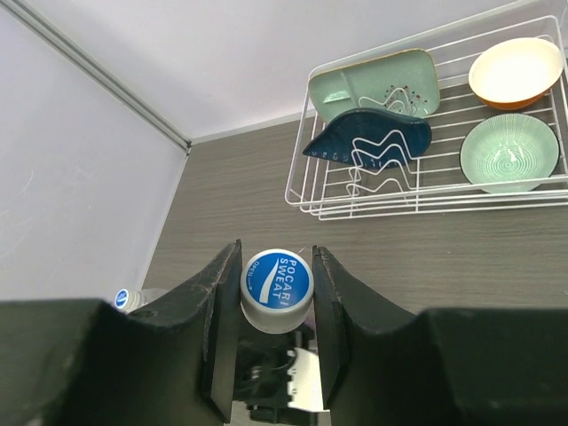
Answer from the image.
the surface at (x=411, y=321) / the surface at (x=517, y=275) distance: 0.51 meters
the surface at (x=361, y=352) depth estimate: 0.06 meters
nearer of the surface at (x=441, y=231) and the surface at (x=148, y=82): The surface at (x=441, y=231)
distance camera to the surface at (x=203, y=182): 0.90 meters
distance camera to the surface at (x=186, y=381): 0.06 meters
